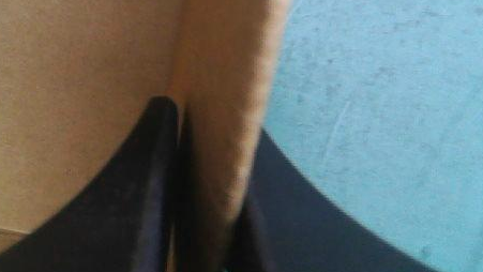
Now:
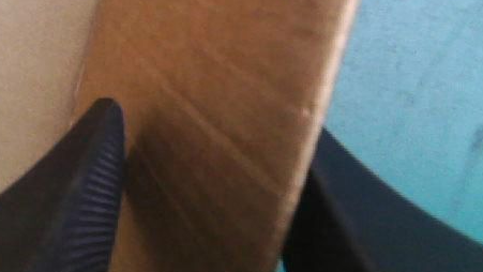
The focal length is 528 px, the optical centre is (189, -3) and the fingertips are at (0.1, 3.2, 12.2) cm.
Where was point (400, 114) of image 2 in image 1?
[424, 164]
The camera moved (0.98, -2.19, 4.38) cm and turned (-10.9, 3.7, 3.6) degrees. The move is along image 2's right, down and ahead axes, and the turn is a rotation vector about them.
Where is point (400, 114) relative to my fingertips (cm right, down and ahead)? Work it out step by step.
Same point in image 1: (424, 164)
Lens distortion: small
With the camera's turn undone = (424, 164) rotated by (10.9, -3.7, -3.6) degrees = (383, 43)
Disparity in y = 43 - 114 = -71 px
Pixels from centre = 43 - (-3) = 46 px
Depth = (focal length · move down - pixels from centre · move ahead) / disparity = (528 · (-2.19) - 46 · 4.38) / (-71) = (-1156.32 - 201.48) / (-71) = -1357.8 / (-71) = 19.1 cm
Right of the camera = (x - centre x) · depth / focal length = (400 - 189) · 19.1 / 528 = 7.6 cm
Down from the camera = (y - centre y) · depth / focal length = (114 - (-3)) · 19.1 / 528 = 4.2 cm
From the fingertips = (right, down, depth) - fingertips = (7.6, 4.2, 19.1) - (0.1, 3.2, 12.2) = (7.5, 1.0, 6.9) cm
Between the fingers? no
